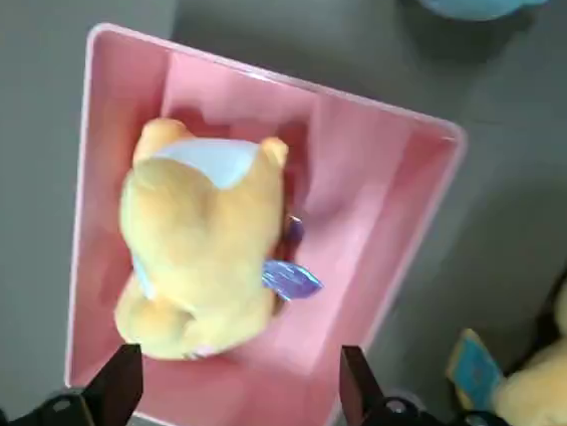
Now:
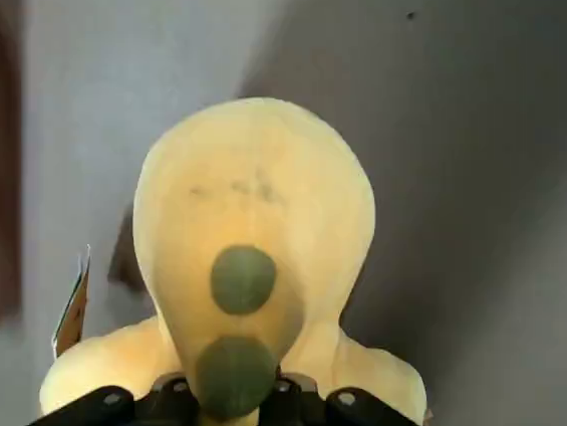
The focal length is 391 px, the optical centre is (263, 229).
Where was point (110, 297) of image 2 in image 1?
[426, 358]
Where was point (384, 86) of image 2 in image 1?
out of view
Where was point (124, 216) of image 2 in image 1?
[460, 299]
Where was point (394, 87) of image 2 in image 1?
out of view
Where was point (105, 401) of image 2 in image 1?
on the gripper
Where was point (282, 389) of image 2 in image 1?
on the gripper
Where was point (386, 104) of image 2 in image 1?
out of view
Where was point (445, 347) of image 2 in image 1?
out of view
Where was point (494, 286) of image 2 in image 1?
out of view
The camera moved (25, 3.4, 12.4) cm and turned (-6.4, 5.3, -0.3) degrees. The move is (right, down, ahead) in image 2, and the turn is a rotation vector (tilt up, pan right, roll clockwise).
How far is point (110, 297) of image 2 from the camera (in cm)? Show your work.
In image 1: (426, 358)
Lens distortion: small
Without the rotation = (426, 358) rotated by (6.4, -5.3, 0.3) degrees = (380, 308)
Disparity in x = 380 - 110 = 270 px
Pixels from centre = 380 - 263 = 117 px
Depth = (focal length · move right - pixels from centre · move ahead) / disparity = (391 · 25 - 117 · 12.4) / 270 = (9775 - 1450.8) / 270 = 8324.2 / 270 = 30.8 cm
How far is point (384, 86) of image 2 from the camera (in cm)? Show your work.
In image 1: out of view, so can't triangulate
Estimated depth ≈ 21.8 cm
